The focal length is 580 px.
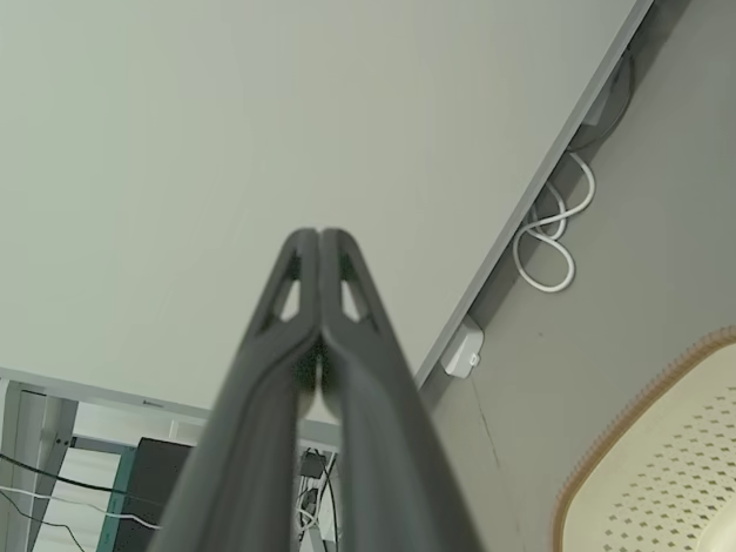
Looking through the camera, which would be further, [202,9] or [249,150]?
[249,150]

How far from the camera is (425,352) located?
0.994 meters

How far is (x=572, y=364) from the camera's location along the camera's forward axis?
78.9 cm

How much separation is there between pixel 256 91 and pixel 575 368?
544 mm

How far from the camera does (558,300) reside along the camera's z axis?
84.2cm

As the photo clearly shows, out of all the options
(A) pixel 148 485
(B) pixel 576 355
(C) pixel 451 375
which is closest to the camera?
(B) pixel 576 355

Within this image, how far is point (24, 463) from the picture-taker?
1.195 metres

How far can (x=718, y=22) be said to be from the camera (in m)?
0.671

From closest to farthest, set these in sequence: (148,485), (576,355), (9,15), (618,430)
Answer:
(618,430), (9,15), (576,355), (148,485)

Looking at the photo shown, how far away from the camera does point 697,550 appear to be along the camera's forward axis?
550 millimetres

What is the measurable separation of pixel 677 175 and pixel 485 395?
44.9cm

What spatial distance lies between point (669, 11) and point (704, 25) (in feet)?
0.240

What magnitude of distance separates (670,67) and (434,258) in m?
0.403

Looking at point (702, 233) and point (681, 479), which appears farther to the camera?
point (702, 233)

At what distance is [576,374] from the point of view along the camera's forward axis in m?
0.777

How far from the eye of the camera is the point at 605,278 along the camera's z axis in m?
0.764

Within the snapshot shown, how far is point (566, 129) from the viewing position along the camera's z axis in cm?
78.1

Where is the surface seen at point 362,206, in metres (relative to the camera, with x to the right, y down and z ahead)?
(-0.010, -0.100, 0.807)

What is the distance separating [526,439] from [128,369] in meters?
0.626

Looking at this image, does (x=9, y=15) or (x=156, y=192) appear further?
(x=156, y=192)

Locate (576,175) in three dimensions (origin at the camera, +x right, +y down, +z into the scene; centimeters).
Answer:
(30.5, -14.9, 85.4)

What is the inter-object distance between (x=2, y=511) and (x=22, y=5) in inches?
43.90

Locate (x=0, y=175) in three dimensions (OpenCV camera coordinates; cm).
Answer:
(-48.5, -13.0, 70.5)
